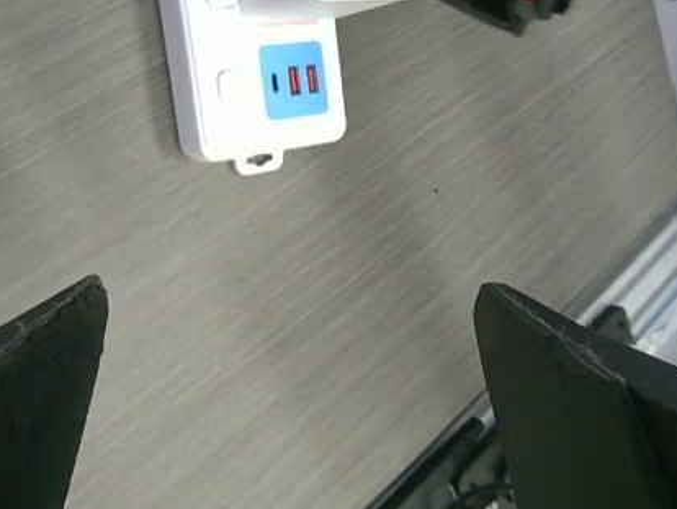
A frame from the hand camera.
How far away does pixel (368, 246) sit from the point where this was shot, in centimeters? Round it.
37 centimeters.
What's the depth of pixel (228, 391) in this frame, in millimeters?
About 332 millimeters from the camera.
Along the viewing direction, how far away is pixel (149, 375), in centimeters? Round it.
Approximately 31 centimeters.
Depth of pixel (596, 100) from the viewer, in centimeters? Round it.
47 centimeters, roughly.
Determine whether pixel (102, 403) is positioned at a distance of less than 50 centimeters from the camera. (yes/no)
yes
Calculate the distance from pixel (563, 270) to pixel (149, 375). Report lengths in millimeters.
Roughly 306 millimeters in a straight line.
